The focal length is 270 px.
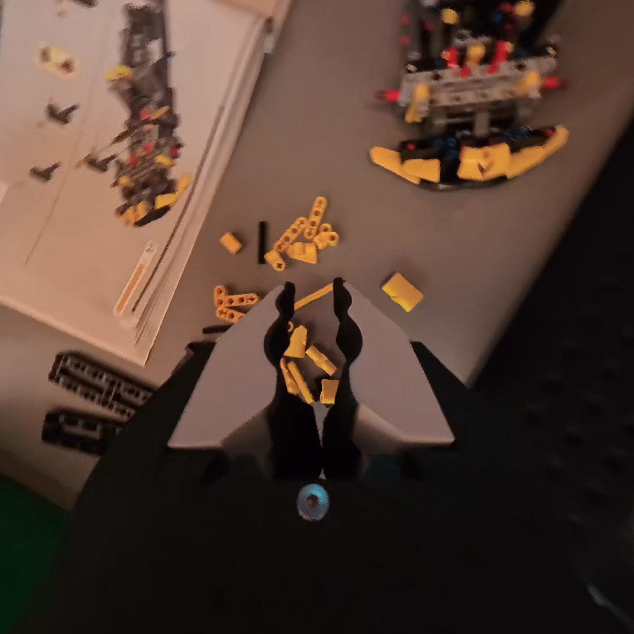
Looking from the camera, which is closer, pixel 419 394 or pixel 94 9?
pixel 419 394

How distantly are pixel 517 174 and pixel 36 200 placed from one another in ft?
1.18

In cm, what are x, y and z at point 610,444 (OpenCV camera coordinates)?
(16.4, 7.2, 14.9)

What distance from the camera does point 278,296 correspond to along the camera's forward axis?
12.3cm

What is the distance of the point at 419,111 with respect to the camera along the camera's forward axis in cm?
16.4

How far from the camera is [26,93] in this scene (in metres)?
0.21

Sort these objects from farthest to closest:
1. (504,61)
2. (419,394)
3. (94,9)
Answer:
(94,9) > (504,61) > (419,394)

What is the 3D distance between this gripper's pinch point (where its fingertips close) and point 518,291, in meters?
0.14

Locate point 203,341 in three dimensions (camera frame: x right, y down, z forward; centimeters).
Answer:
(-8.5, 1.8, 20.0)

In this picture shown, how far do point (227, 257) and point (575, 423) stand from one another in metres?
0.24

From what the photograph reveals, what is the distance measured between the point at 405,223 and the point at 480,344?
97 millimetres

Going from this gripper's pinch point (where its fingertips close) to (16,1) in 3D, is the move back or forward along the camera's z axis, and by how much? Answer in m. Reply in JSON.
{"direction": "forward", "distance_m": 0.043}

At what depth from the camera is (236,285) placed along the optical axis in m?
0.20

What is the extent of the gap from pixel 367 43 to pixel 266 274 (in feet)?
0.61

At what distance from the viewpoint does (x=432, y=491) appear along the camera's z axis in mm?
51

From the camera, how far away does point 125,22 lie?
0.637 ft

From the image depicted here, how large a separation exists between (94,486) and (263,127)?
23.2cm

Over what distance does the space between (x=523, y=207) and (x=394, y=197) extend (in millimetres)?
86

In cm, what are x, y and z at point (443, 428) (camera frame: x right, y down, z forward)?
(3.2, 2.8, 6.7)

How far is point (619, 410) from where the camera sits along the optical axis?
149 millimetres

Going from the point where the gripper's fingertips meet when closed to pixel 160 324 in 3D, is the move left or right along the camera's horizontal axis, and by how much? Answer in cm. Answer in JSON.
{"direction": "left", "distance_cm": 12.0}

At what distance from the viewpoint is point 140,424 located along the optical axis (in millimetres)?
67

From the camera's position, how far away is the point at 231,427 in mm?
67

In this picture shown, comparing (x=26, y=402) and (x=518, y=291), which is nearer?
(x=518, y=291)

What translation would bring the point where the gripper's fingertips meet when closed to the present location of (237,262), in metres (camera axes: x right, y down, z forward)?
(-0.060, -0.026, 0.048)

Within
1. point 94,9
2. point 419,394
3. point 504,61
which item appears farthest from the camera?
point 94,9
